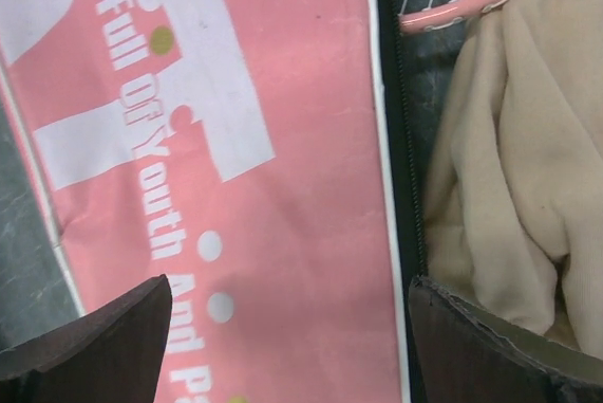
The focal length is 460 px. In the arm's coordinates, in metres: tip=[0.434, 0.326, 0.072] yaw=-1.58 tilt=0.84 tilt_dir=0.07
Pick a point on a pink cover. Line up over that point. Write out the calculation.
Pink cover: at (189, 85)
Going straight down, the gripper lands at: (295, 276)
Offset right in the picture ≈ -0.043 m
Offset up in the picture ≈ 0.074 m
Picture right, in the arm's axes = (cos(yaw), sin(yaw)) = (cos(-1.58), sin(-1.58)) = (-0.009, -1.000)
Picture up, in the arm's axes = (-sin(yaw), cos(yaw)) = (1.000, -0.009)
Move = offset right × picture right + offset up × picture up = -0.043 × (-0.009, -1.000) + 0.074 × (1.000, -0.009) = (0.074, 0.042) m
Target = tip + move = (0.434, 0.326) + (0.074, 0.042) = (0.508, 0.368) m
Length of the move = √(0.074² + 0.042²) = 0.085 m
Already lined up (within 0.02 m)? 0.085 ≥ 0.02, so no
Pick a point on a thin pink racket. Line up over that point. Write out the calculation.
Thin pink racket: at (435, 18)
Going straight down, the gripper lands at: (295, 276)
Offset right in the picture ≈ 0.050 m
Offset up in the picture ≈ 0.090 m
Picture right, in the arm's axes = (cos(yaw), sin(yaw)) = (cos(-1.58), sin(-1.58)) = (-0.009, -1.000)
Picture up, in the arm's axes = (-sin(yaw), cos(yaw)) = (1.000, -0.009)
Move = offset right × picture right + offset up × picture up = 0.050 × (-0.009, -1.000) + 0.090 × (1.000, -0.009) = (0.090, -0.051) m
Target = tip + move = (0.434, 0.326) + (0.090, -0.051) = (0.524, 0.275) m
Length of the move = √(0.090² + (-0.051)²) = 0.103 m
Already lined up (within 0.02 m)? 0.103 ≥ 0.02, so no
